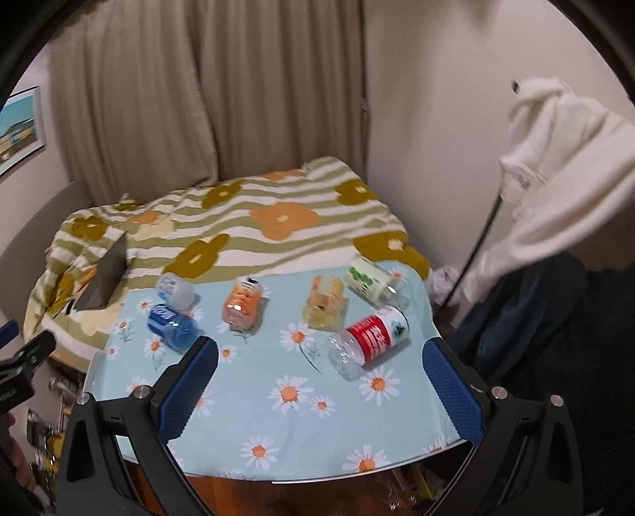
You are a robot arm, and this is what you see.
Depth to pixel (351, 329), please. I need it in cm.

34.7 centimetres

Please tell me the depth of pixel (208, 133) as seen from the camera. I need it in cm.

114.6 centimetres

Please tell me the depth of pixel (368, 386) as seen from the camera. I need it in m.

0.333 metres

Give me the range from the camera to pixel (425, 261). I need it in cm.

65.8 centimetres

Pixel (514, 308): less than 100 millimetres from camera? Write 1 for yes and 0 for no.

0

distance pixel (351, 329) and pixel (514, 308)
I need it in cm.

24.0 centimetres

